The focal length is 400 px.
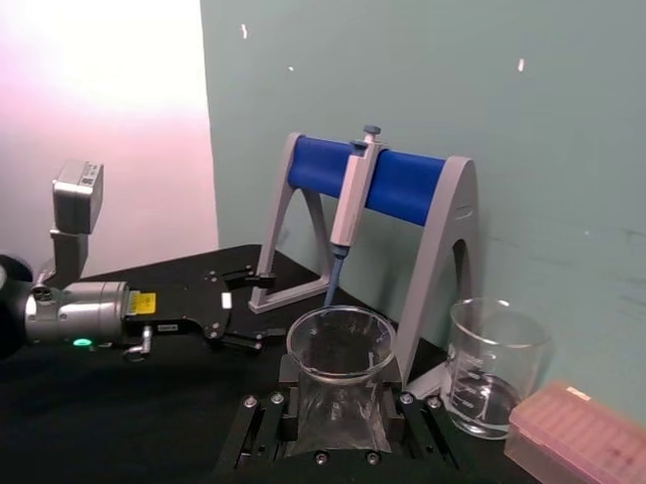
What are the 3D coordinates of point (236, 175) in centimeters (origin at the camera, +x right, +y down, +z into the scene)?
(-20.5, -16.2, 97.4)

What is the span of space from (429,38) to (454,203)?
231mm

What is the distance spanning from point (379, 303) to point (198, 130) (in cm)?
67.9

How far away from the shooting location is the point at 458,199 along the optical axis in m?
0.375

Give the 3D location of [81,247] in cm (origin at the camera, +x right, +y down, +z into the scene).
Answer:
(-18.7, 0.4, 30.8)

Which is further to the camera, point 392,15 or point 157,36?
point 157,36

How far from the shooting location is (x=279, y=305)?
2.110 feet

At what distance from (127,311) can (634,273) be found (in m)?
0.460

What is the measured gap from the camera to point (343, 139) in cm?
63.5

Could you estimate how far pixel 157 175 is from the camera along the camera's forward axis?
1002 mm

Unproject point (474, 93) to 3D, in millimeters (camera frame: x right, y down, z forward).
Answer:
(172, -166, 440)

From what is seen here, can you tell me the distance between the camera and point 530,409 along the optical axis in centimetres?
37.1

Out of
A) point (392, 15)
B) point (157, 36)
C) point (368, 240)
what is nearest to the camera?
point (392, 15)

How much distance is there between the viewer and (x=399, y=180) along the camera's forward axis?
0.425 m

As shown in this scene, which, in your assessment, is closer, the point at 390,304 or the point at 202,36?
the point at 390,304

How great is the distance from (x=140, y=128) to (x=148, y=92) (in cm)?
8.7

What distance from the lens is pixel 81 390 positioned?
1.472ft

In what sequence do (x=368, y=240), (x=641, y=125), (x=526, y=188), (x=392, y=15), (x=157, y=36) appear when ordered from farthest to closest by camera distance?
(x=157, y=36) → (x=368, y=240) → (x=392, y=15) → (x=526, y=188) → (x=641, y=125)

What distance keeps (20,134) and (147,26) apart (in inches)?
14.12

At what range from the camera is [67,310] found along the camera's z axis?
1.124ft

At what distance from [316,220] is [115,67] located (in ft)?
2.025

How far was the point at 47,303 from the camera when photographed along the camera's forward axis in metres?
0.335
